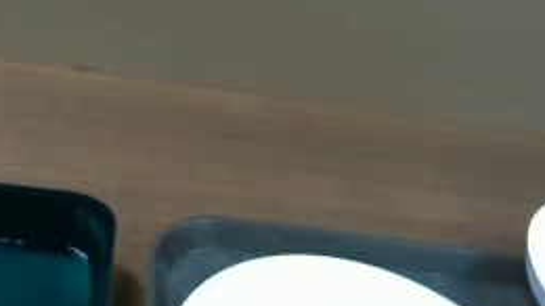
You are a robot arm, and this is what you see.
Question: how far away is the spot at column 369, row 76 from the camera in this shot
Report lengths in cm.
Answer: Roughly 63.9 centimetres.

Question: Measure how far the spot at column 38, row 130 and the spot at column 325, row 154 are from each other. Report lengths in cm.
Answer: Looks like 22.8 centimetres.

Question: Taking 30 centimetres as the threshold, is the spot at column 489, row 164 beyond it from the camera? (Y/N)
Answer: Y

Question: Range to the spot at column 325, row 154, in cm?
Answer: The camera is 56.3 centimetres from the spot at column 325, row 154.

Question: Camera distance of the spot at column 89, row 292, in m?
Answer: Approximately 0.347 metres.

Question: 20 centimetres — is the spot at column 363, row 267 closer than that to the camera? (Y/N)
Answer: N

